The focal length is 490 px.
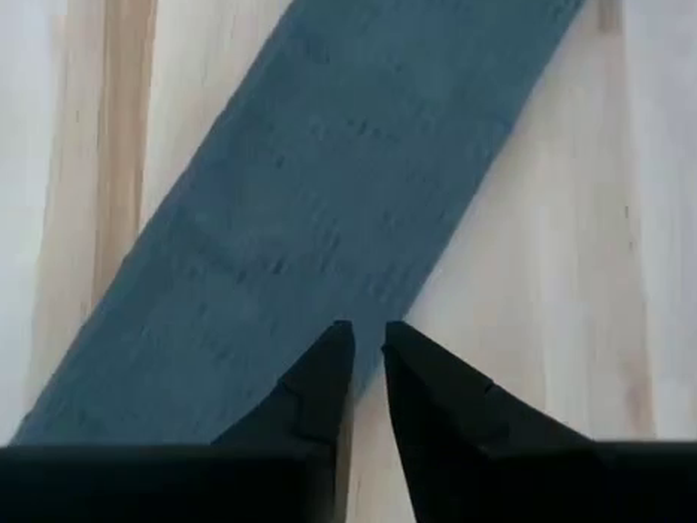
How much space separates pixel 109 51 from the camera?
8.66 inches

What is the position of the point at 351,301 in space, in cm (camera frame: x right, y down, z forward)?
(0.1, 1.6, 19.9)

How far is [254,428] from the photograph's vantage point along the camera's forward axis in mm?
60

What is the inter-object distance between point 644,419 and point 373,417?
0.359 feet

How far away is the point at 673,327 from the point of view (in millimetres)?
205

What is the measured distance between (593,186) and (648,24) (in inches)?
3.27

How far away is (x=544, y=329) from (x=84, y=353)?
0.615 ft

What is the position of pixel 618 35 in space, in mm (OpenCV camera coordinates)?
(123, -104, 225)

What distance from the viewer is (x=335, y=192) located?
0.205m

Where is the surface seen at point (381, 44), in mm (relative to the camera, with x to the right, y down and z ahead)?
(14, -97, 216)

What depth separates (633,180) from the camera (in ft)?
0.702

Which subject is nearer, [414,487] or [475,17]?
[414,487]

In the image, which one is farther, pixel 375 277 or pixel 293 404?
pixel 375 277

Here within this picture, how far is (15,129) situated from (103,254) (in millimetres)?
74

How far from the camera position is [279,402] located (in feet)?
0.219

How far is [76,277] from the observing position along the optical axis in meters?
0.204

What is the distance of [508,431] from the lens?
0.061 m

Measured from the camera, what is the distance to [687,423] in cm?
19.9

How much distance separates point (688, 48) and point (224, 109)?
212 mm

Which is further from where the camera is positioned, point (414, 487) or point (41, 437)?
point (41, 437)

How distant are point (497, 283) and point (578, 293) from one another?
34 millimetres
